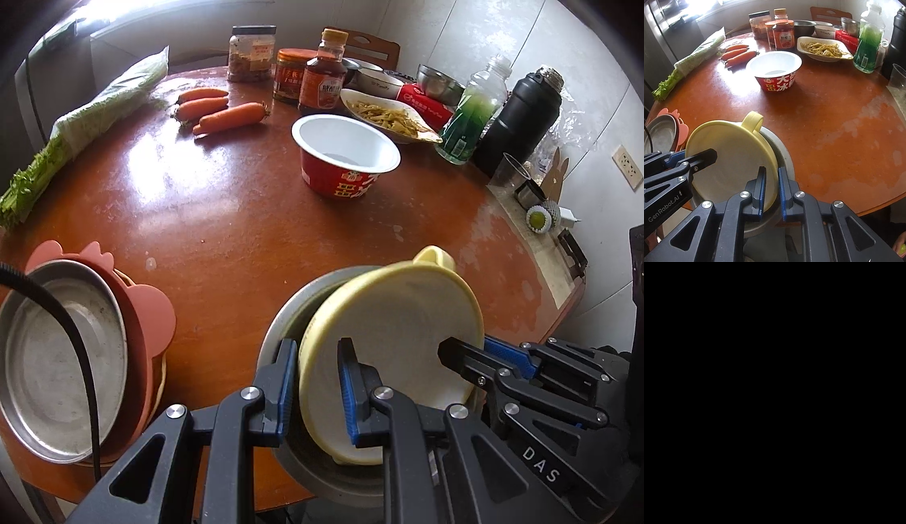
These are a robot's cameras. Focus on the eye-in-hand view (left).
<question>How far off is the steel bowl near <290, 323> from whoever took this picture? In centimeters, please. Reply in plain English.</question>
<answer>Seen from the camera, the steel bowl near <290, 323> lies at a depth of 12.4 centimeters.</answer>
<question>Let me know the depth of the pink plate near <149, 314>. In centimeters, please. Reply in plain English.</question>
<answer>The pink plate near <149, 314> lies at roughly 12.2 centimeters from the camera.</answer>
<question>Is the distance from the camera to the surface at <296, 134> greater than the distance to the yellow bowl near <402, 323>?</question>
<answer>yes</answer>
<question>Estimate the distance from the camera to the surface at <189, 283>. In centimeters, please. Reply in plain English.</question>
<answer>The camera's distance to the surface at <189, 283> comes out to 17.1 centimeters.</answer>
